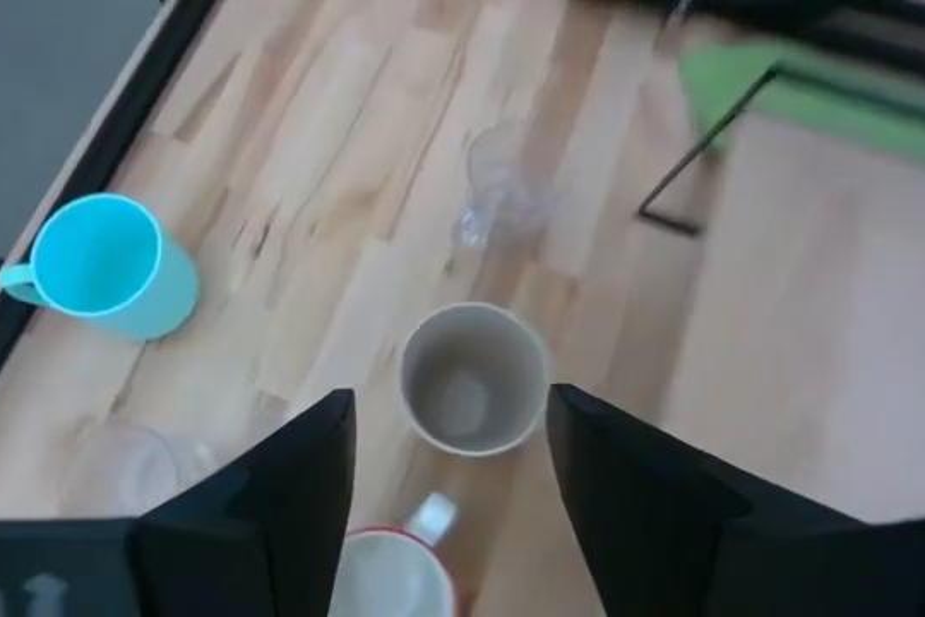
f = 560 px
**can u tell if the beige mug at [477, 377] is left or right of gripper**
right

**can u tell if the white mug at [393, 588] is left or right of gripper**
left

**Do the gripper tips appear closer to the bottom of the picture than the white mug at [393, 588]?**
no

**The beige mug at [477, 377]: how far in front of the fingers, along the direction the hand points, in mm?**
289 mm

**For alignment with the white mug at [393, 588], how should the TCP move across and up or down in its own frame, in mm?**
left 13 mm; down 187 mm

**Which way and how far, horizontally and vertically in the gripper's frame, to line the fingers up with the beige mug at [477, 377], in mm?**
right 50 mm; down 137 mm

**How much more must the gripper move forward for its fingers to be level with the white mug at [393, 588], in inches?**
5.3 in

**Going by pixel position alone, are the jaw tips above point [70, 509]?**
yes

